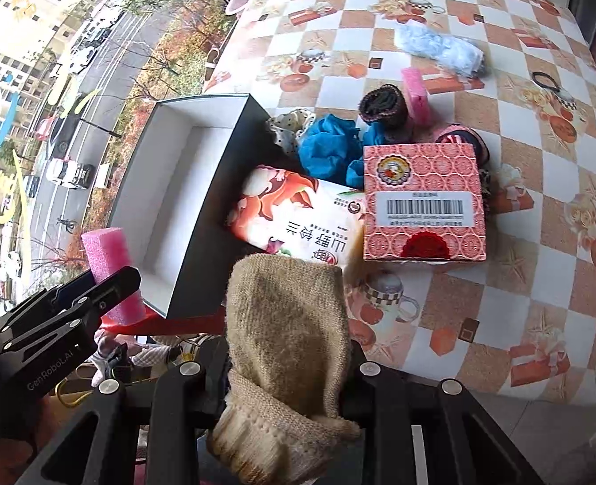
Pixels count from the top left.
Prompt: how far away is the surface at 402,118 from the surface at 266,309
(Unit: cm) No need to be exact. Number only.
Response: 27

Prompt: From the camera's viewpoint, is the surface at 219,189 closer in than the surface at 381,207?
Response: No.

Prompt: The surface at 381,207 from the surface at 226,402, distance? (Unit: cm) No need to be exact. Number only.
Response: 14

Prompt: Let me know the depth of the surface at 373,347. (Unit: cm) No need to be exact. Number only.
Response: 28

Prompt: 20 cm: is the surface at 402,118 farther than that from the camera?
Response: Yes.

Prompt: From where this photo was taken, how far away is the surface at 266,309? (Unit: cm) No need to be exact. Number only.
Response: 8

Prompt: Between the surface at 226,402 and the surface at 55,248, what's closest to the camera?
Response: surface at 226,402

